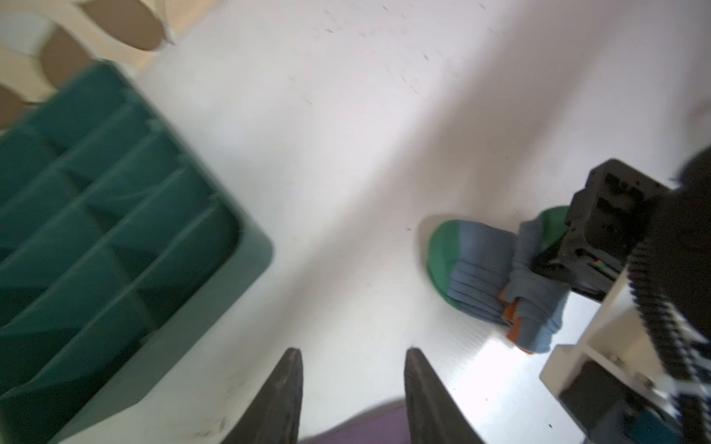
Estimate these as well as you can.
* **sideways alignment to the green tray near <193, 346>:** Left by 174mm.
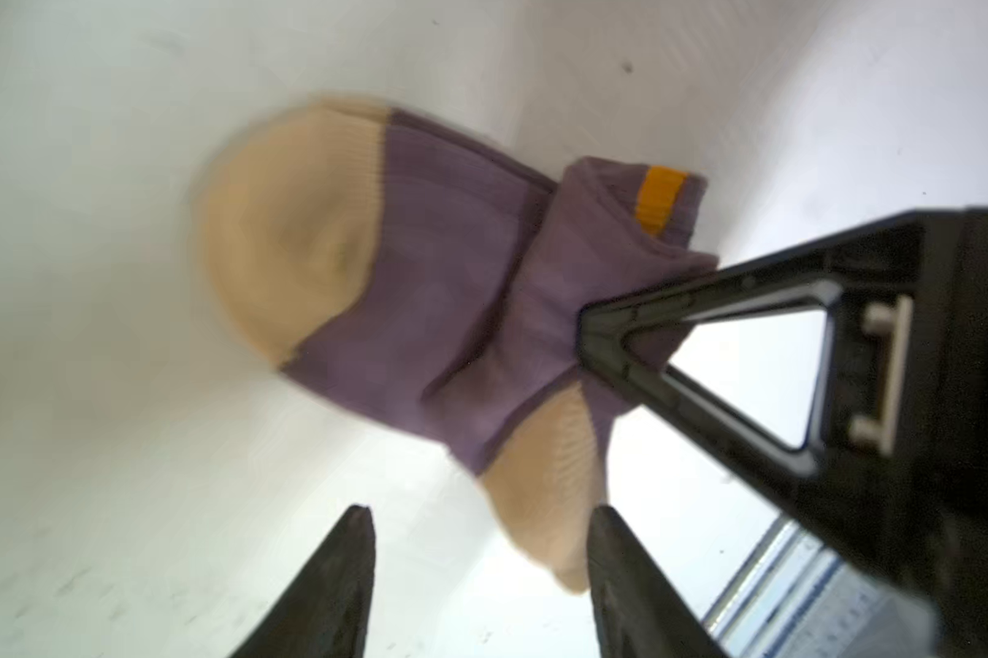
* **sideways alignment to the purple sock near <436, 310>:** Left by 14mm.
